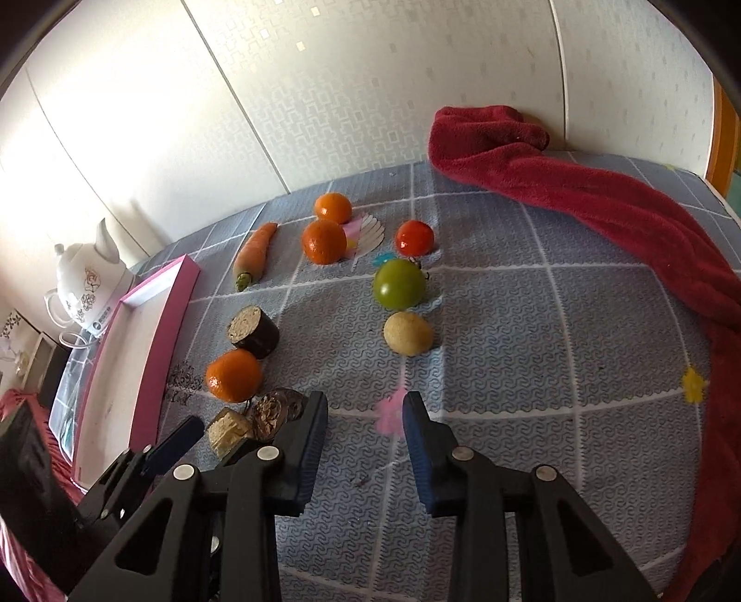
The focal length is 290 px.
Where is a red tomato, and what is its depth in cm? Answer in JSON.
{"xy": [415, 237], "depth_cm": 20.2}
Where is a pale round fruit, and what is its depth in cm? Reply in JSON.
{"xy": [407, 333], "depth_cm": 15.7}
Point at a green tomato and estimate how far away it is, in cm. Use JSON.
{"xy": [399, 283], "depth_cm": 17.3}
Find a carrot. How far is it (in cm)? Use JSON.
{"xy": [248, 268], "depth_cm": 24.5}
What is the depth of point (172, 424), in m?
0.199
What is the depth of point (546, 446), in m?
0.115
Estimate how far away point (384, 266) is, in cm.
18.1
